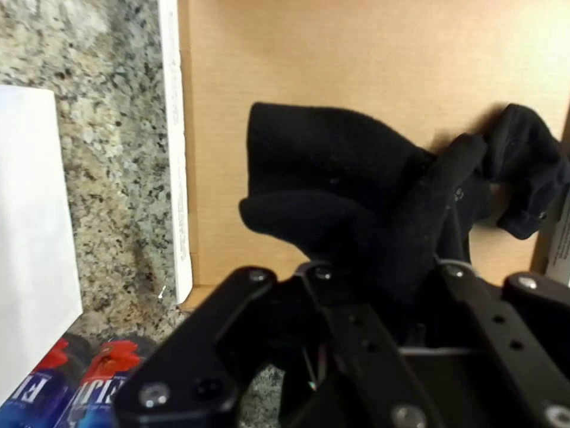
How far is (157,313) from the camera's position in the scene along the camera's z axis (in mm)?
480

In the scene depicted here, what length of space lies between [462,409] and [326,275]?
0.055 metres

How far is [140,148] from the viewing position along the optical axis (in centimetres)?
41.9

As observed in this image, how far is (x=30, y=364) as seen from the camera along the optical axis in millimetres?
389

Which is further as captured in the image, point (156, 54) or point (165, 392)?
point (156, 54)

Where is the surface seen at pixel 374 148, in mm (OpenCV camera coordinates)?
(31, -22, 147)

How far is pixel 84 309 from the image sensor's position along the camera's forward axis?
0.474 meters

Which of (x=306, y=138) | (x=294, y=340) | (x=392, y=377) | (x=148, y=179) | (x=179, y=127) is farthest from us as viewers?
(x=148, y=179)

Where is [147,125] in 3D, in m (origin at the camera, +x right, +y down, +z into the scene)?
(-0.127, -0.083, 0.411)

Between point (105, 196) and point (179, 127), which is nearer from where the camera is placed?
point (179, 127)

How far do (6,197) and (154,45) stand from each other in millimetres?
173

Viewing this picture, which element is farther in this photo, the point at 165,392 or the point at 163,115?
the point at 163,115

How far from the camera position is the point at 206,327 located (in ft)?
0.336

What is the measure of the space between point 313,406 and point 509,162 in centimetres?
40.3

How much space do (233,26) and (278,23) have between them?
0.039 metres

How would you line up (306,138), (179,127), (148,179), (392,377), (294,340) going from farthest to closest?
(148,179), (179,127), (306,138), (294,340), (392,377)

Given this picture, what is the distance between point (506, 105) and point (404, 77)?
0.347 ft

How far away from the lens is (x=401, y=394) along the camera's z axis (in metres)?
0.073

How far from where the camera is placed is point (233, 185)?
1.412 ft

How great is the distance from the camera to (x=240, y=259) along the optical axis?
1.496 feet

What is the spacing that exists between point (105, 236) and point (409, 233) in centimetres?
38.7

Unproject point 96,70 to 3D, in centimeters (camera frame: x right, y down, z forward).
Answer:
(-16.7, -12.7, 39.4)

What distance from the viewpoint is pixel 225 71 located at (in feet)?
1.293
